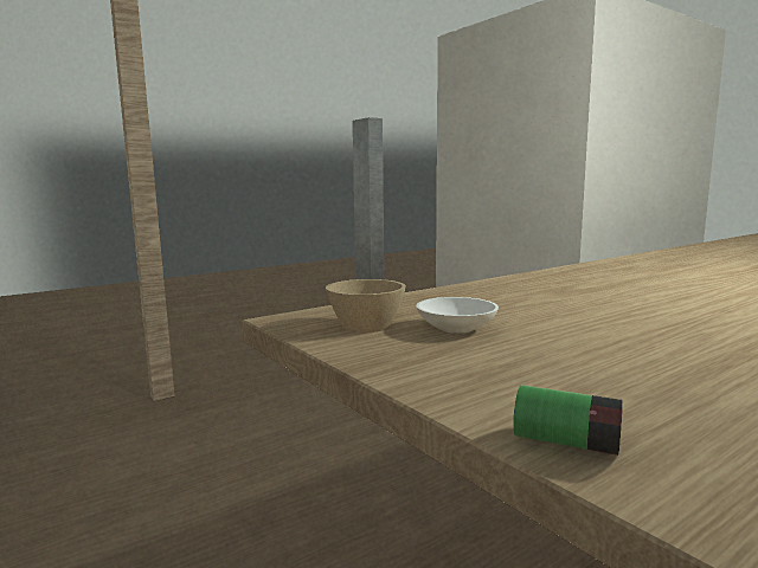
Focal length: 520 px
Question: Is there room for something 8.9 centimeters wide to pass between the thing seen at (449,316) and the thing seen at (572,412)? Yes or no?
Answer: yes

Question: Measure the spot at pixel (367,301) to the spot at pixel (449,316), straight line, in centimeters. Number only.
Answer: 8.8

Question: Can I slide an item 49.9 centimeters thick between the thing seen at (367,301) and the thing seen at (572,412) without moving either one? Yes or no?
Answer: no

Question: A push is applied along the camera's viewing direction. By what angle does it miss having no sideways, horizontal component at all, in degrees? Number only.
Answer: 79

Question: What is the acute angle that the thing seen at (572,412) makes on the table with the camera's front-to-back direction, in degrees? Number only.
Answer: 65

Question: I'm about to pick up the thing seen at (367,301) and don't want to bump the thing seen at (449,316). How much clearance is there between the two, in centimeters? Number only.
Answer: 1.7

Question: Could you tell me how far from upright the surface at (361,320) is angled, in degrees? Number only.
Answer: 25

